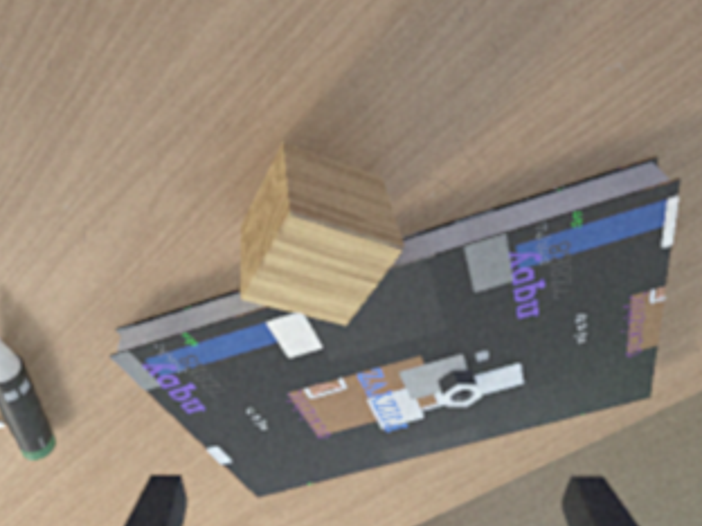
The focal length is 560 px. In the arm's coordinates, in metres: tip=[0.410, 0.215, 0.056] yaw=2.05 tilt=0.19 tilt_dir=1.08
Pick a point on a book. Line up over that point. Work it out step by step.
Book: pixel (444, 306)
Spot straight below the gripper: (338, 288)
Offset right in the image ~ 0.045 m
Offset up in the image ~ -0.039 m
Image right, in the arm's axes = (cos(yaw), sin(yaw)) = (cos(2.05), sin(2.05)) = (-0.461, 0.887)
Image up, in the arm's axes = (-sin(yaw), cos(yaw)) = (-0.887, -0.461)
Move = offset right * image right + offset up * image up = 0.045 * (-0.461, 0.887) + (-0.039) * (-0.887, -0.461) = (0.014, 0.058) m
Goal = tip + move = (0.410, 0.215) + (0.014, 0.058) = (0.424, 0.273) m
Length of the move = sqrt(0.014**2 + 0.058**2) = 0.060 m
Lined up already (within 0.02 m)? 0.060 >= 0.02, so no
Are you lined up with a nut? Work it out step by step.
Nut: pixel (460, 381)
Spot straight below the gripper: (338, 288)
Offset right in the image ~ 0.056 m
Offset up in the image ~ -0.082 m
Image right, in the arm's axes = (cos(yaw), sin(yaw)) = (cos(2.05), sin(2.05)) = (-0.461, 0.887)
Image up, in the arm's axes = (-sin(yaw), cos(yaw)) = (-0.887, -0.461)
Move = offset right * image right + offset up * image up = 0.056 * (-0.461, 0.887) + (-0.082) * (-0.887, -0.461) = (0.047, 0.087) m
Goal = tip + move = (0.410, 0.215) + (0.047, 0.087) = (0.457, 0.302) m
Length of the move = sqrt(0.047**2 + 0.087**2) = 0.099 m
Lined up (within 0.02 m)? 0.099 >= 0.02, so no
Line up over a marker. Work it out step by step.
Marker: pixel (16, 396)
Spot straight below the gripper: (338, 288)
Offset right in the image ~ -0.130 m
Offset up in the image ~ -0.074 m
Image right, in the arm's axes = (cos(yaw), sin(yaw)) = (cos(2.05), sin(2.05)) = (-0.461, 0.887)
Image up, in the arm's axes = (-sin(yaw), cos(yaw)) = (-0.887, -0.461)
Move = offset right * image right + offset up * image up = -0.130 * (-0.461, 0.887) + (-0.074) * (-0.887, -0.461) = (0.126, -0.081) m
Goal = tip + move = (0.410, 0.215) + (0.126, -0.081) = (0.536, 0.134) m
Length of the move = sqrt(0.126**2 + (-0.081)**2) = 0.150 m
Lined up already (within 0.02 m)? 0.150 >= 0.02, so no
